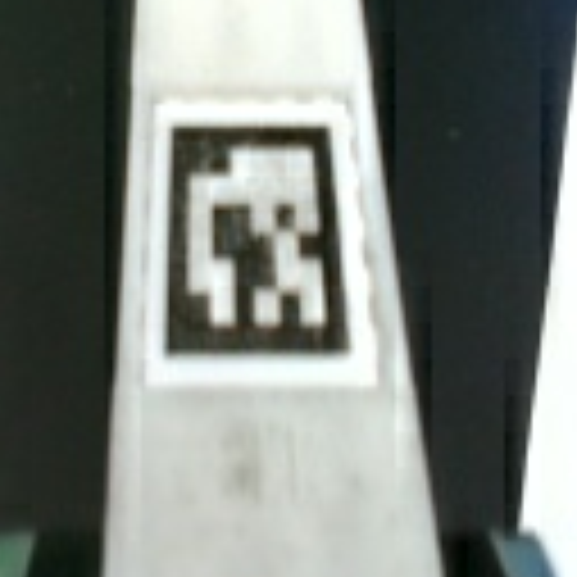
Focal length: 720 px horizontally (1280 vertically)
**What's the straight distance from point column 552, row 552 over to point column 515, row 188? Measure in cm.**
From point column 552, row 552 to point column 515, row 188 it is 6.2 centimetres.

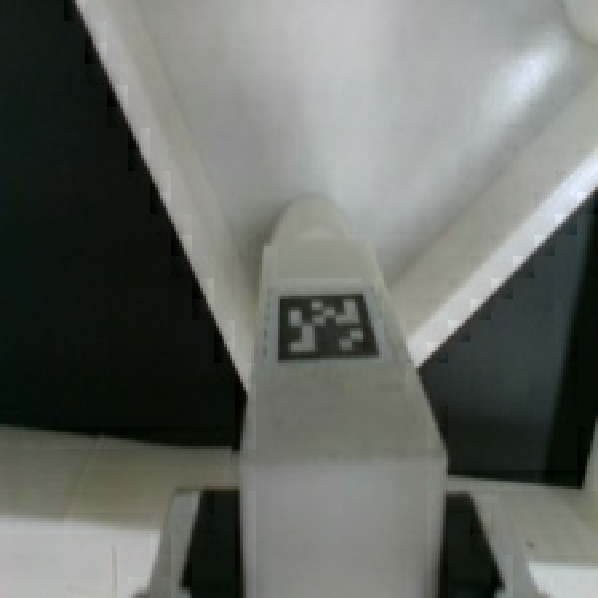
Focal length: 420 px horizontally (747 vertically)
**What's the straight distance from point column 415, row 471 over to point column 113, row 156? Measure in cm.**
From point column 415, row 471 to point column 113, row 156 it is 12.1 centimetres.

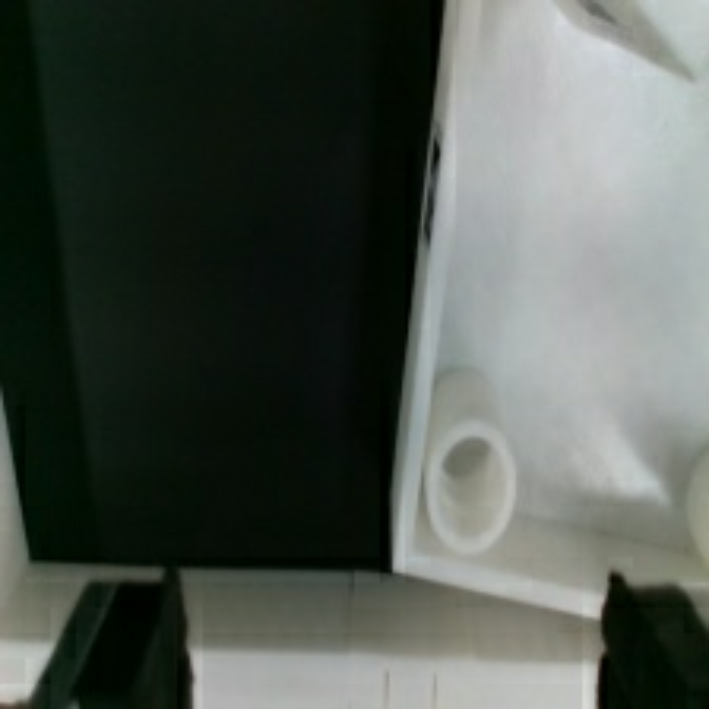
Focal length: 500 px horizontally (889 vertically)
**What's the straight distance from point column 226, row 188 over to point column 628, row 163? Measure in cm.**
From point column 226, row 188 to point column 628, row 163 it is 15.0 centimetres.

